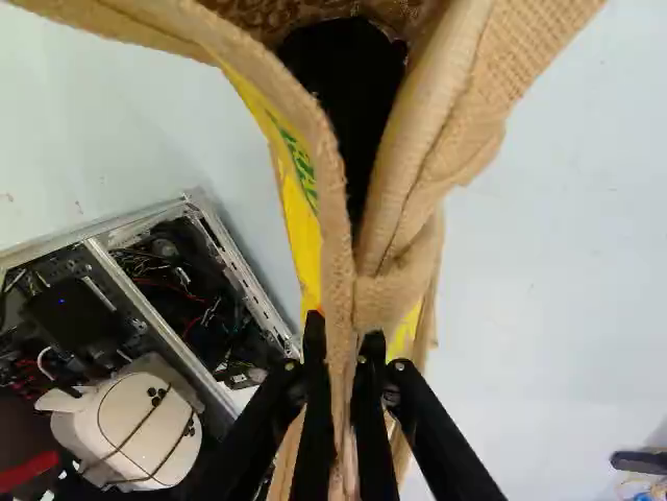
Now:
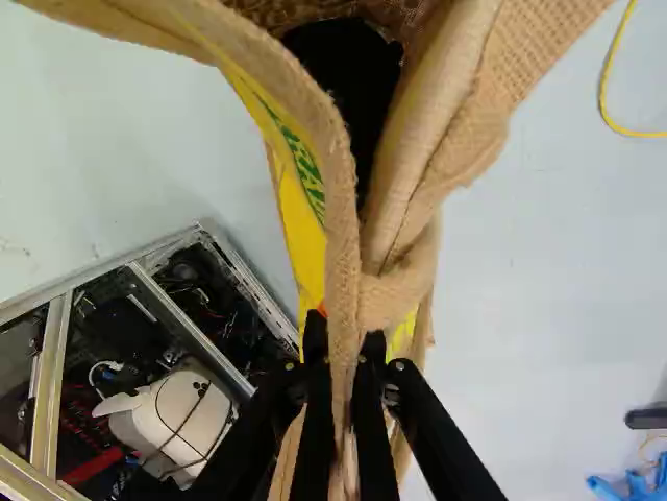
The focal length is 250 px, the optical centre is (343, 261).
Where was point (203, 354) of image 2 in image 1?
[167, 351]
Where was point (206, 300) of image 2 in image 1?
[187, 281]
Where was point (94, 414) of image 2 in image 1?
[36, 407]
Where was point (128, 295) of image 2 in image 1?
[83, 278]
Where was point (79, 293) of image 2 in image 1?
[17, 274]
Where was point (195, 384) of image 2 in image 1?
[150, 390]
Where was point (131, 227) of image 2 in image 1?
[118, 186]
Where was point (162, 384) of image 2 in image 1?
[111, 387]
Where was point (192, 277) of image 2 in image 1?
[172, 254]
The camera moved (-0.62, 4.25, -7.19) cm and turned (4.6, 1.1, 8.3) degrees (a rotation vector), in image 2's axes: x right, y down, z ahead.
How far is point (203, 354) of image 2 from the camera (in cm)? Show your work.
In image 1: (167, 351)
Lens distortion: small
With the camera's turn undone = (167, 351) rotated by (-4.6, -1.1, -8.3) degrees = (170, 402)
Shift in y = 402 - 354 = 48 px
Pixels from centre = 402 - 261 = 141 px
Depth = (focal length · move down - pixels from centre · move ahead) / shift = (250 · 4.25 - 141 · (-7.19)) / 48 = (1062.5 - (-1013.79)) / 48 = 2076.29 / 48 = 43.3 cm
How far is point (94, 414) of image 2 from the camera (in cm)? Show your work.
In image 1: (36, 407)
Lens distortion: too large to triangulate
Estimated depth ≈ 32.6 cm
